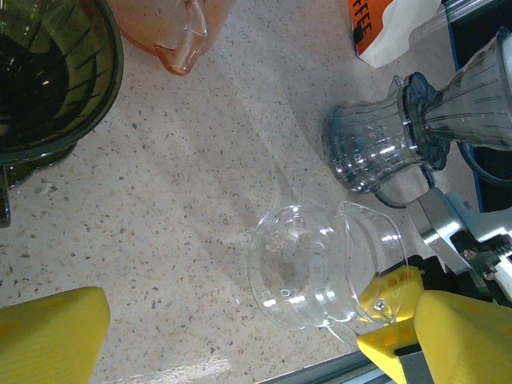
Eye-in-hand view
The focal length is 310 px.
Cutting a taut straight cable from the camera to each object, which object, the dark green ribbed dripper at pixel (44, 76) or the grey ribbed server at pixel (372, 144), gets the longer cable?

the grey ribbed server

Which side of the dark green ribbed dripper at pixel (44, 76) is the grey ribbed server at pixel (372, 144) not on, right or left?

left

Would the dark green ribbed dripper at pixel (44, 76) need a longer hook than the grey ribbed server at pixel (372, 144) to pull it in to the camera?

no

Would the grey ribbed server at pixel (372, 144) have to move leftward in the picture to reach its centre?

yes

Where should a highlight box go to cover the dark green ribbed dripper at pixel (44, 76), left or right?

left

